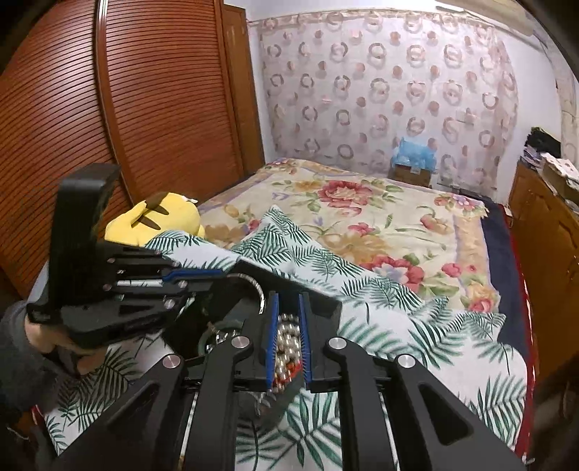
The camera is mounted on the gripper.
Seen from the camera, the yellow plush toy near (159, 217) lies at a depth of 65.2 cm.
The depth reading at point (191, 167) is 100.9 cm.
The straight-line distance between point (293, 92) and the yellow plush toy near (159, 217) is 176.0 cm.
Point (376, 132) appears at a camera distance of 161.6 cm.
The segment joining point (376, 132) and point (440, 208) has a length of 106.0 cm.
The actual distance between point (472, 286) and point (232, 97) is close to 144.6 cm.
